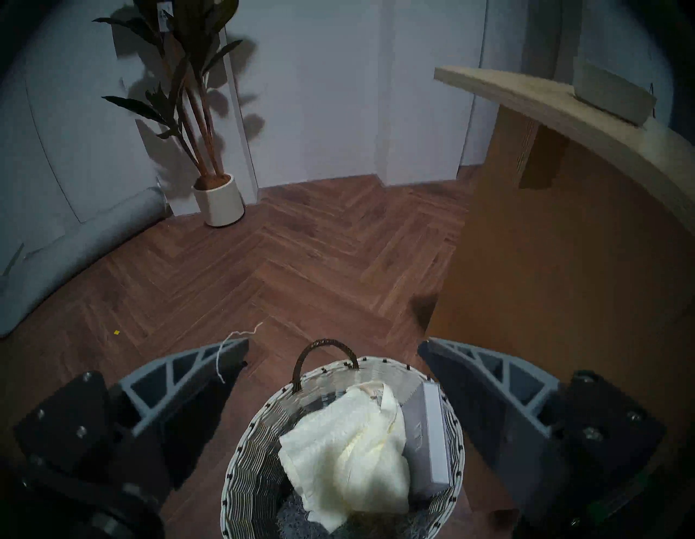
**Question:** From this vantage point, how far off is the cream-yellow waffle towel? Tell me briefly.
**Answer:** Close to 393 mm.

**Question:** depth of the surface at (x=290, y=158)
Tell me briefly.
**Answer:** 1593 mm, roughly.

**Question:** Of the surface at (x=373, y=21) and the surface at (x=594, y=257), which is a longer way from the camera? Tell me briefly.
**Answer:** My answer is the surface at (x=373, y=21).

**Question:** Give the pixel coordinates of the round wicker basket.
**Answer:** (x=241, y=451)

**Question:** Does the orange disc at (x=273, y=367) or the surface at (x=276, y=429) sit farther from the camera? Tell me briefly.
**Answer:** I can't spot any orange disc.

